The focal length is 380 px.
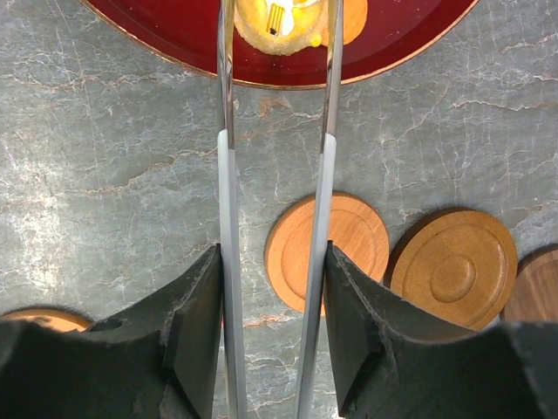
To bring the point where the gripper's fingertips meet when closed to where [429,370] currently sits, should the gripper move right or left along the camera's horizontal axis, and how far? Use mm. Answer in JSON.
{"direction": "right", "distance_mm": 20}

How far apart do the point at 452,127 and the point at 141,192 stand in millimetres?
214

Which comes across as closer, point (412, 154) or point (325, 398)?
point (412, 154)

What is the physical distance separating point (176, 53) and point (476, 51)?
0.198 m

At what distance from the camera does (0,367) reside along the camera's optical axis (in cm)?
3.2

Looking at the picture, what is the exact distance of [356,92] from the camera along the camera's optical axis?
0.800ft

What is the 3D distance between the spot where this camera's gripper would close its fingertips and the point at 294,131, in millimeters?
114

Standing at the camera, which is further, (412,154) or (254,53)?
(412,154)

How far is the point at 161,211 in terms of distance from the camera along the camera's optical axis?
23.6 centimetres

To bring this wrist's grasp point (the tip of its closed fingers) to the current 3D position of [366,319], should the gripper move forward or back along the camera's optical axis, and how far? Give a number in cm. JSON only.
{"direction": "back", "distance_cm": 7.1}

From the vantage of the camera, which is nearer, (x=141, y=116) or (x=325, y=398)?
(x=141, y=116)

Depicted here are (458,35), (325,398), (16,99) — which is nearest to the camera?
(16,99)

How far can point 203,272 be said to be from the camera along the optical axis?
0.111 m

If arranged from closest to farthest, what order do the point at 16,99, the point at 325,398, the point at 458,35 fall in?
the point at 16,99
the point at 458,35
the point at 325,398

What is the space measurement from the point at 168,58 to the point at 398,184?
17.0cm

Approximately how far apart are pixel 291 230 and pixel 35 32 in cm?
18.2

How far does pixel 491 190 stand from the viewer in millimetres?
284

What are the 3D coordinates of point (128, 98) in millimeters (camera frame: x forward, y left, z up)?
(216, 86, 64)

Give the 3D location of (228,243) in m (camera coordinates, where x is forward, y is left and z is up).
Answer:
(0.136, 0.018, -0.012)

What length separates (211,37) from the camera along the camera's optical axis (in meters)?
0.213

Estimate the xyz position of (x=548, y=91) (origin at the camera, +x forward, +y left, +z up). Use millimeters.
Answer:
(274, -198, 87)

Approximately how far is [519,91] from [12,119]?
1.074 ft

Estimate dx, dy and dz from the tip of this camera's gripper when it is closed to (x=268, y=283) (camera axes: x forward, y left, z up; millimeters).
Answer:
(114, 5, -34)

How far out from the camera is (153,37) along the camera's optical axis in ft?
0.647

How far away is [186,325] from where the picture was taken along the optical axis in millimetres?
76

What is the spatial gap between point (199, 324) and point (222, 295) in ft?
0.107

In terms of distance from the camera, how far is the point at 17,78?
0.664ft
